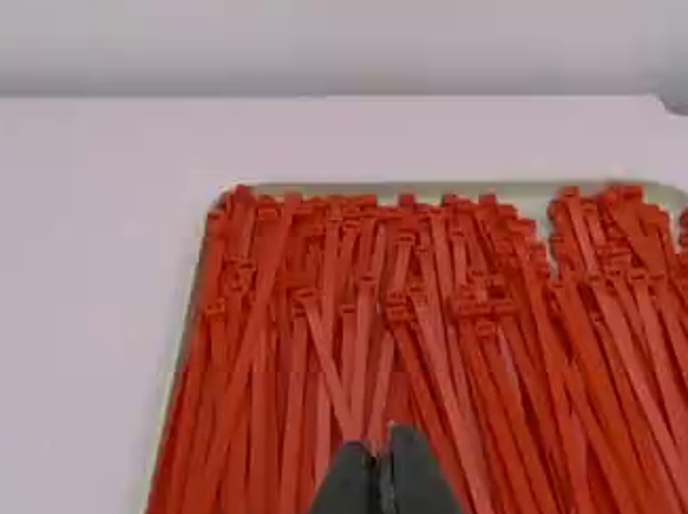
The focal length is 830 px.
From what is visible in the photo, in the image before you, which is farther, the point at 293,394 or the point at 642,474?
the point at 293,394

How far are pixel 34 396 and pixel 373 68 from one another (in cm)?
32.8

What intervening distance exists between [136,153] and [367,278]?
18.8 cm

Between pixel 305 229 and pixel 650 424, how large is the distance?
18.6 centimetres

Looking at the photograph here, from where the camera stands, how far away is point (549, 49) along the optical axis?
563mm

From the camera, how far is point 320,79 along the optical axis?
578mm

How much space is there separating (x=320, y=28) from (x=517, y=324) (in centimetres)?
27.9

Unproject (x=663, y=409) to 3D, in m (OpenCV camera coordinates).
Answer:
(0.126, 0.060, 0.326)

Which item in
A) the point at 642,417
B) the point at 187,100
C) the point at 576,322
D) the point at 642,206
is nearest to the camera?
the point at 642,417

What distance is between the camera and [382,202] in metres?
0.451

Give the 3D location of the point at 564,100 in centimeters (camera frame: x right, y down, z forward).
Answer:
(15.0, -10.7, 55.0)

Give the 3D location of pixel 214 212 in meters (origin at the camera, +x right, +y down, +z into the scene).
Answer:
(-0.066, -0.023, 0.425)

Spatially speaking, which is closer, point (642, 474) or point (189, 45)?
point (642, 474)

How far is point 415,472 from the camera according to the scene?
0.272 feet

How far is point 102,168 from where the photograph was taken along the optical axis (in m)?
0.484

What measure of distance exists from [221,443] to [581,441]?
13.4cm

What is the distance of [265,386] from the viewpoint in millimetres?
338

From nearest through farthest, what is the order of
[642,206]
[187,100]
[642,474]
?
[642,474] < [642,206] < [187,100]

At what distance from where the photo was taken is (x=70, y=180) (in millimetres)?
473

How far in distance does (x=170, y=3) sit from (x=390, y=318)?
300mm

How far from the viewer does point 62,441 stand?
0.330m

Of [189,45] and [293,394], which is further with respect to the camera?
[189,45]

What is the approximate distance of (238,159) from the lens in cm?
49.0
